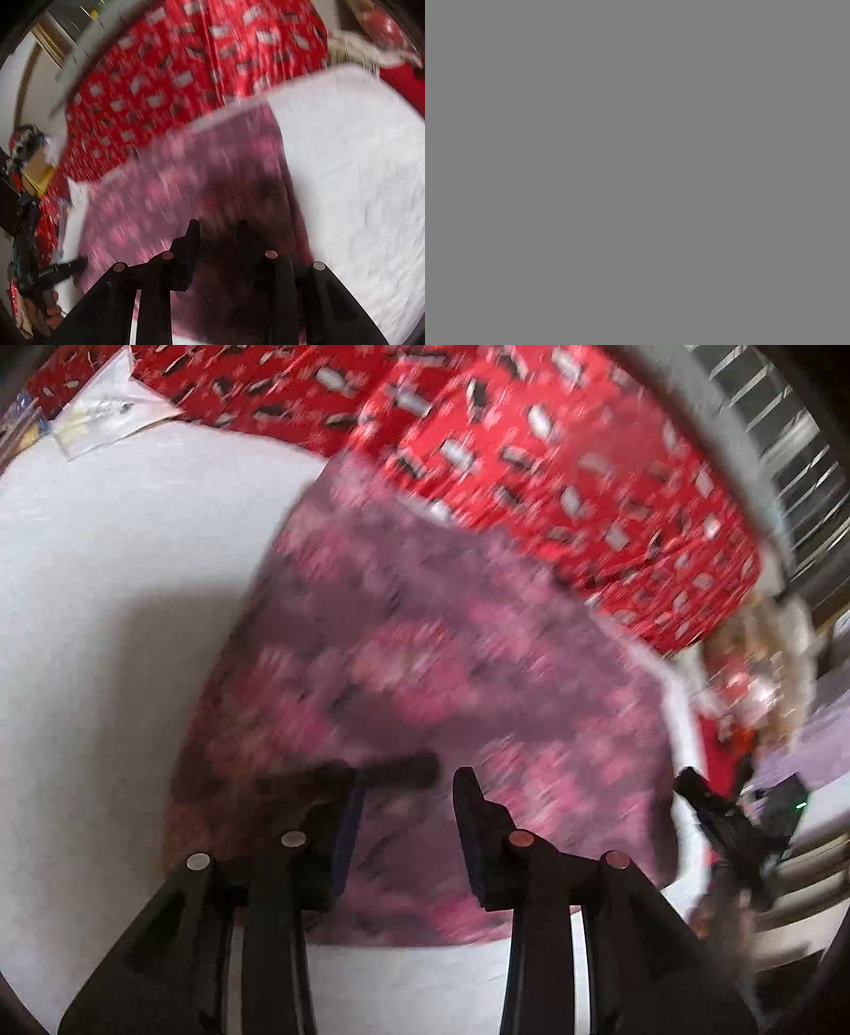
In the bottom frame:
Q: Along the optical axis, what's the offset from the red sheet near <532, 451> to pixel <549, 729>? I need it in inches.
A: -3.0 inches
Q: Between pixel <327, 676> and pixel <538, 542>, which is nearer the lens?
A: pixel <327, 676>
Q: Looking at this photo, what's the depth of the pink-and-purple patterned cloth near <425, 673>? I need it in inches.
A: 6.3 inches
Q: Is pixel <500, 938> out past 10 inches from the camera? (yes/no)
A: no
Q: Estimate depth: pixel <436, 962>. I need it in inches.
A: 4.2 inches
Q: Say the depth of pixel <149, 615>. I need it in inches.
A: 4.8 inches
